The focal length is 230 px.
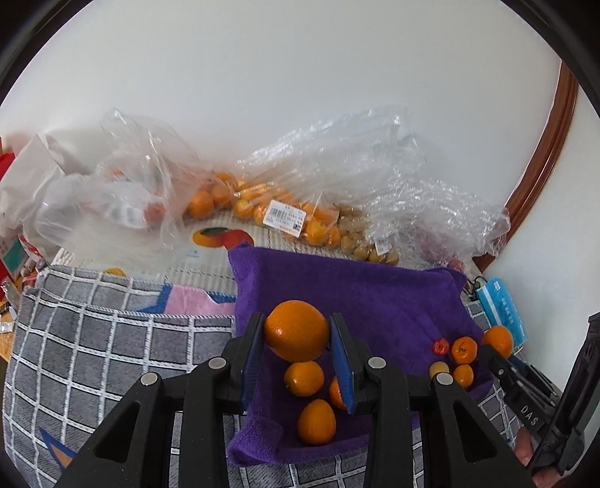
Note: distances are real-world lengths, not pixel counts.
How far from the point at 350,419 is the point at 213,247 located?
0.809ft

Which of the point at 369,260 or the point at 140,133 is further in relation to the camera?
the point at 369,260

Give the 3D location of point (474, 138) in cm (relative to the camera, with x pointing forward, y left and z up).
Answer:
(32.7, -38.1, 26.0)

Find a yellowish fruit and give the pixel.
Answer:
[438, 369]

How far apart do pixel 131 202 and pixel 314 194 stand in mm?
233

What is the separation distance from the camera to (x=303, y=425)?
0.14 metres

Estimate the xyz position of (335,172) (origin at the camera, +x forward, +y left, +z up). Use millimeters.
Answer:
(317, -58, 129)

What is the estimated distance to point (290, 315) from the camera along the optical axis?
107 millimetres

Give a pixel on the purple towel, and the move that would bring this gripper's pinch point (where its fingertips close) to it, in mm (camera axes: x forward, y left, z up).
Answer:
[375, 297], offset (163, -107, -14)

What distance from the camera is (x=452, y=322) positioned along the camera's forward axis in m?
0.29

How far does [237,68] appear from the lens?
24.1cm

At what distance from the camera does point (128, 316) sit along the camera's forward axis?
0.585ft

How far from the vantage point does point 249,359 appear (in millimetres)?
80

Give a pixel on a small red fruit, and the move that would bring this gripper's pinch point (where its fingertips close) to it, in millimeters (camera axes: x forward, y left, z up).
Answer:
[440, 346], offset (118, -193, -80)

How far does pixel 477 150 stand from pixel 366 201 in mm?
326

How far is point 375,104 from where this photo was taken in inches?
11.63

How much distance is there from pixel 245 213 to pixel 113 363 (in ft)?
0.84

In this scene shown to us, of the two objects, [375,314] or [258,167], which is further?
[258,167]

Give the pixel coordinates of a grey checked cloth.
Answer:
(94, 357)

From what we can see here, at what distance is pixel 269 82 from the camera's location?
0.26 metres
